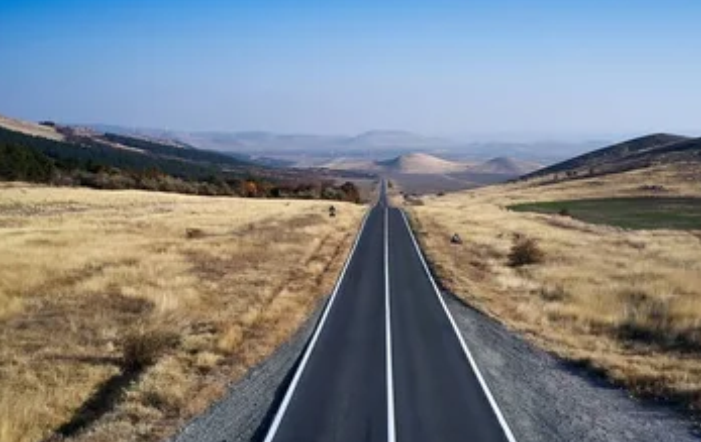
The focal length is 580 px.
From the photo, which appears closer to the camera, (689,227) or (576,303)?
(576,303)

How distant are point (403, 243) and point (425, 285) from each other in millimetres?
17639

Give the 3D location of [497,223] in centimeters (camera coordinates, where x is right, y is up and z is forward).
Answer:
(1685, -27, 6452)

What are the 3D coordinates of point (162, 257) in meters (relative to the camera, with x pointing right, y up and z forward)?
(-10.07, -1.98, 31.95)

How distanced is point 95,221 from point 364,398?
40673 mm

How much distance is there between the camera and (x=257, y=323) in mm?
20685

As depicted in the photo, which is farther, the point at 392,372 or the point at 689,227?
the point at 689,227

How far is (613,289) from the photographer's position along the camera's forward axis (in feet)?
88.4

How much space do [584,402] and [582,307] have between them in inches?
421

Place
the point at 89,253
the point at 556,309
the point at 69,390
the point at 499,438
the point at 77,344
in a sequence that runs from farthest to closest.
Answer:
the point at 89,253 → the point at 556,309 → the point at 77,344 → the point at 69,390 → the point at 499,438

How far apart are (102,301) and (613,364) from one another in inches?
714

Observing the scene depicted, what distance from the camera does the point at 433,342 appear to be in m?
18.8

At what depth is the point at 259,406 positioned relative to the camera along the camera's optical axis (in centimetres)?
1321

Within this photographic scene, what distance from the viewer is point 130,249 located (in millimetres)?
34191

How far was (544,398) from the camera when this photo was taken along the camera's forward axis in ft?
46.7

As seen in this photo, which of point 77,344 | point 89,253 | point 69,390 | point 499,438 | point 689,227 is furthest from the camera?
point 689,227

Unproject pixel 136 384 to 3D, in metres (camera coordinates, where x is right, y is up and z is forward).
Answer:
(-5.00, -3.86, 14.01)

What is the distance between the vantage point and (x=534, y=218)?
2732 inches

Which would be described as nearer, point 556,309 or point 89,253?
point 556,309

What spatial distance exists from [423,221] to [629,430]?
5589 centimetres

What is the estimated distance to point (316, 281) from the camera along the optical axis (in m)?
29.8

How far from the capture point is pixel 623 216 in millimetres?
69980

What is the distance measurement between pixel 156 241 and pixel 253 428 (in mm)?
28603
